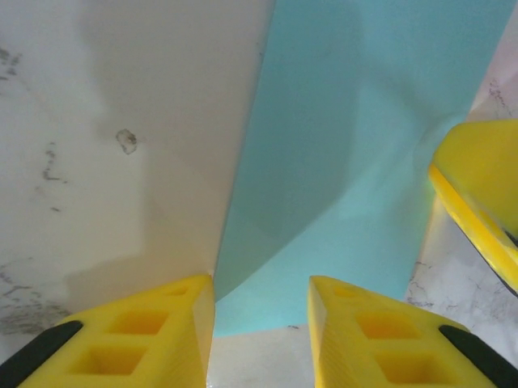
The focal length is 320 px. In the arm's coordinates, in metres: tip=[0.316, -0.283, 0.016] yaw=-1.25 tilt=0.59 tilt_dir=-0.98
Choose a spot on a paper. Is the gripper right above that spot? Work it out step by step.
Paper: pixel (366, 81)
Spot straight below the gripper: (252, 282)
Offset right in the image: about 0.040 m
Offset up in the image: about 0.059 m
Image right, in the arm's axes = (cos(yaw), sin(yaw)) = (cos(-1.25), sin(-1.25)) = (0.315, -0.949)
Image up, in the arm's axes = (-sin(yaw), cos(yaw)) = (0.949, 0.315)
Move = offset right * image right + offset up * image up = 0.040 * (0.315, -0.949) + 0.059 * (0.949, 0.315) = (0.069, -0.019) m
New position = tip + move = (0.316, -0.283) + (0.069, -0.019) = (0.385, -0.302) m
Distance to move = sqrt(0.069^2 + (-0.019)^2) = 0.072 m
Lined up (within 0.02 m)? 0.072 >= 0.02, so no
